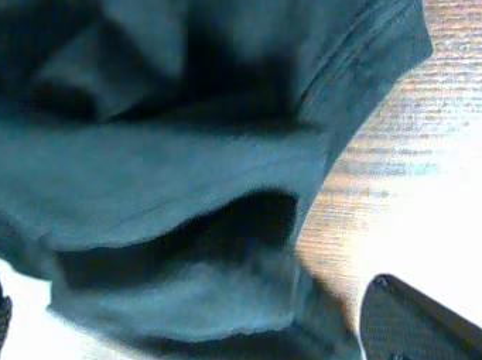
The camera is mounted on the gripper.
Query: How far ahead of the fingertips is the dark cloth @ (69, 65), measured along the gripper's pointing direction, in cm? Roughly is fine.
Result: approx. 8cm
Query: Check: the dark cloth lies to the left of the end effector? Reply YES or NO.
Result: YES
